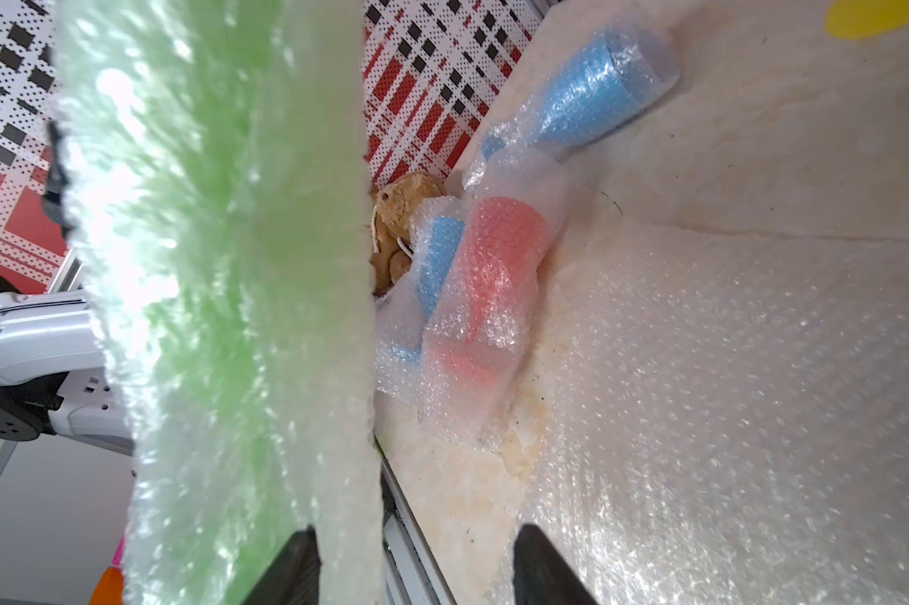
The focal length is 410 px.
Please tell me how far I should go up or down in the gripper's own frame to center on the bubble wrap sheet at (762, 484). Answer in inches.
Down by 3.5 in.

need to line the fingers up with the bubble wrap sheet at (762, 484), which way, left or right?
Right.

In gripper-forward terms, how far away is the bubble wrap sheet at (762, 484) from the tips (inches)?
Approx. 4.3 in.

